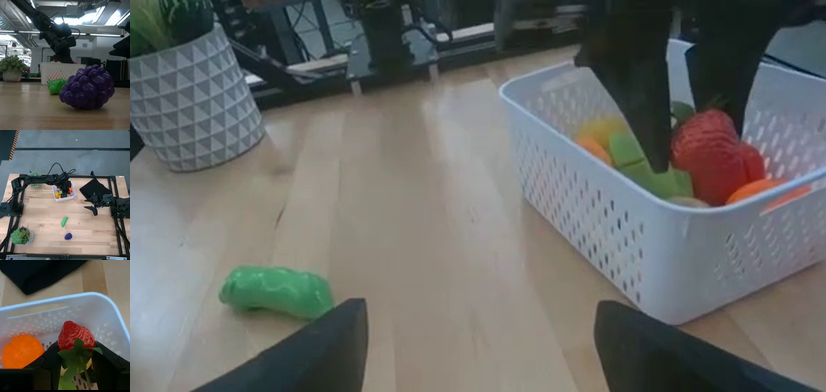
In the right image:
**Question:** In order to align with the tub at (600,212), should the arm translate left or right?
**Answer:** Right.

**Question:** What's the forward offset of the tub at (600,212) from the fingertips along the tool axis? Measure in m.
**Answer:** 0.154 m.

